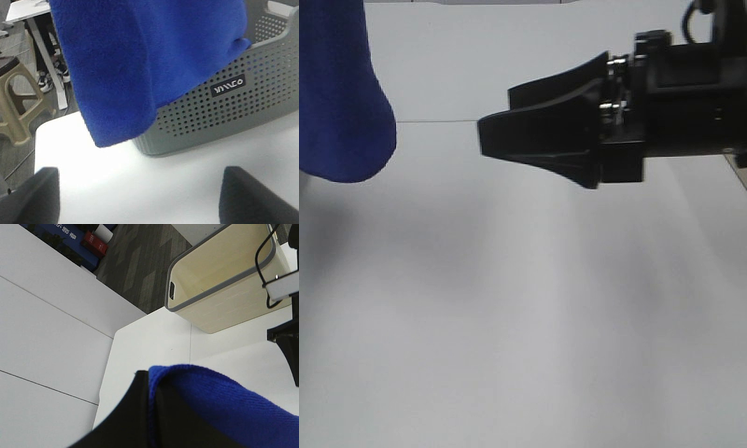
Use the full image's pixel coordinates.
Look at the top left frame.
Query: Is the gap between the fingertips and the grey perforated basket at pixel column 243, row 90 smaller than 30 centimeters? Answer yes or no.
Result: no
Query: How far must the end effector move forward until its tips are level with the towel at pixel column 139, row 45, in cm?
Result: 11.0
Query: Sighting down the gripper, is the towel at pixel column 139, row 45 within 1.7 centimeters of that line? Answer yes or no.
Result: no
